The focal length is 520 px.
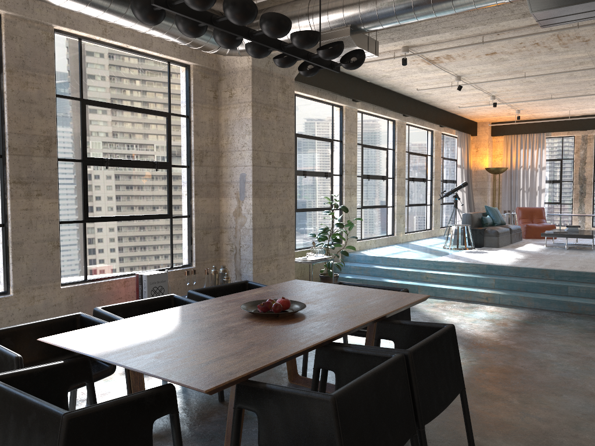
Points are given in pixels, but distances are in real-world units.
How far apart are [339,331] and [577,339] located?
3.76 meters

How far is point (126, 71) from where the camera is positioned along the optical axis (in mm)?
5703

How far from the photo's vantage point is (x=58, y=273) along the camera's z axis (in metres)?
5.07

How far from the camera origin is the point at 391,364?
248 centimetres

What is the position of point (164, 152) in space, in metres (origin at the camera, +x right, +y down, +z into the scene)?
(-1.59, -0.85, 6.17)

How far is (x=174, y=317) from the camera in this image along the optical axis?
3280mm

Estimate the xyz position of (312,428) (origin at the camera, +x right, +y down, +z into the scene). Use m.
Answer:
(0.06, 0.84, 2.11)

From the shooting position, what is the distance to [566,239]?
32.5ft

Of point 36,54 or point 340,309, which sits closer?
point 340,309

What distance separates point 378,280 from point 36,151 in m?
5.37

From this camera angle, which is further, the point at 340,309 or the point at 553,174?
the point at 553,174

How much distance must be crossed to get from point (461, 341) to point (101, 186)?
13.6ft

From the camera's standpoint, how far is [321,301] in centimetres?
379

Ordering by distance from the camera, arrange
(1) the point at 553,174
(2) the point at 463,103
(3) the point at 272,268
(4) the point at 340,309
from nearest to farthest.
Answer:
(4) the point at 340,309 → (3) the point at 272,268 → (2) the point at 463,103 → (1) the point at 553,174

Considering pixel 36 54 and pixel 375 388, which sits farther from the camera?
pixel 36 54

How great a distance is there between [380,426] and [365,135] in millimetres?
8401

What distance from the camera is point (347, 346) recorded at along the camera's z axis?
285cm

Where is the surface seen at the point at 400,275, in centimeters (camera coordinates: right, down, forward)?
(168, 86, 842)

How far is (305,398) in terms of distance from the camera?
212cm

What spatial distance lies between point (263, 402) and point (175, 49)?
4.94 meters

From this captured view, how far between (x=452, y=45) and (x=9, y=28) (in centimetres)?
558

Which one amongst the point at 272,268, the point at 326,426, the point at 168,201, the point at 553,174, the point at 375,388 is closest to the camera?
the point at 326,426

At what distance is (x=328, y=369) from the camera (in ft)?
9.33
